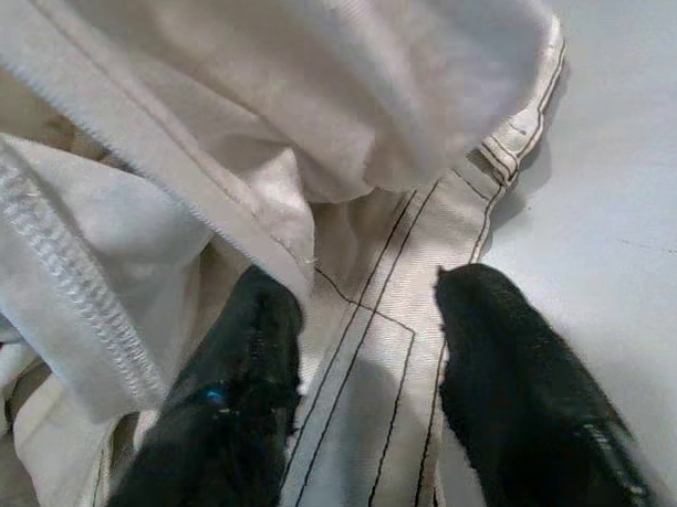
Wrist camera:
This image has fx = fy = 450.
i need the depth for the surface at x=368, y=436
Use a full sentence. Seen from the camera, the surface at x=368, y=436 lies at a depth of 11.5 centimetres.
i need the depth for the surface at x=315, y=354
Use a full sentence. Seen from the camera, the surface at x=315, y=354 lies at a depth of 12.7 centimetres.
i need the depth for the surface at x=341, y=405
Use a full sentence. Seen from the camera, the surface at x=341, y=405 lies at a depth of 12.0 centimetres.
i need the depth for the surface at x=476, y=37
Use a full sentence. Seen from the camera, the surface at x=476, y=37 lies at a depth of 10.1 centimetres.
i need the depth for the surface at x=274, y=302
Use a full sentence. Seen from the camera, the surface at x=274, y=302 lies at a depth of 8.0 centimetres.
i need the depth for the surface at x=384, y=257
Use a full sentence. Seen from the camera, the surface at x=384, y=257 lies at a depth of 15.4 centimetres.
